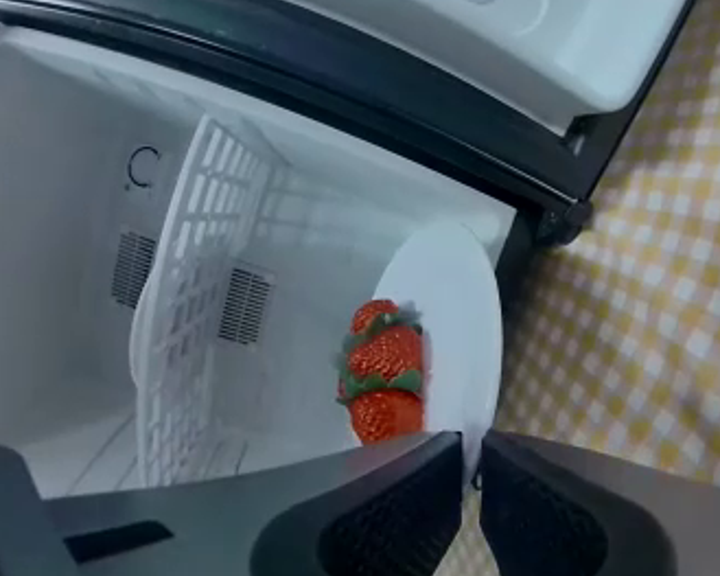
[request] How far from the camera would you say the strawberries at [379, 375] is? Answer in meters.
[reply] 0.155 m.
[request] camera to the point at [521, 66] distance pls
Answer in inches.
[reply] 3.9 in.
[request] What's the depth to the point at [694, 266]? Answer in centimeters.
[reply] 10.0 cm.
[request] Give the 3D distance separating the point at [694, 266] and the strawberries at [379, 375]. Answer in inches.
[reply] 6.3 in.
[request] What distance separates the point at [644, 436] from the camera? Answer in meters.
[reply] 0.110 m.
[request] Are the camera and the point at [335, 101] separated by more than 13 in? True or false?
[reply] False.
